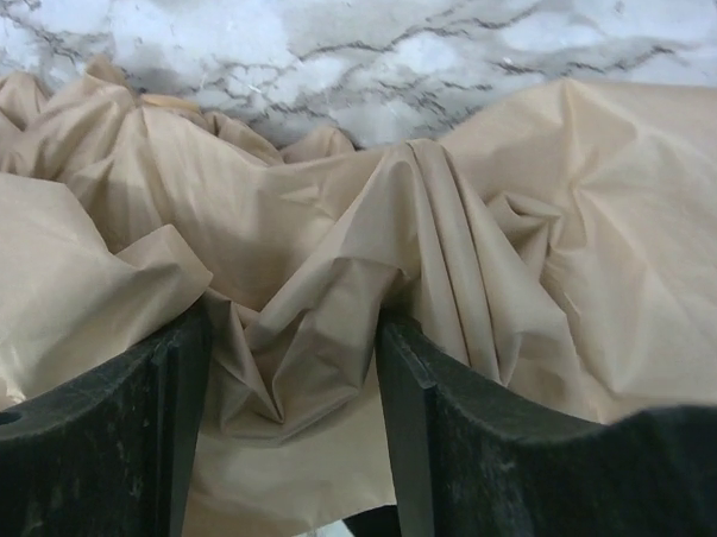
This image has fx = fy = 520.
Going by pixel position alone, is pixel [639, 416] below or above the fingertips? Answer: below
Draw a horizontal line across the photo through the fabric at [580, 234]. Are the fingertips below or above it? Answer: below
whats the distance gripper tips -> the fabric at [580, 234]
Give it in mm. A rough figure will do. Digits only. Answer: 90
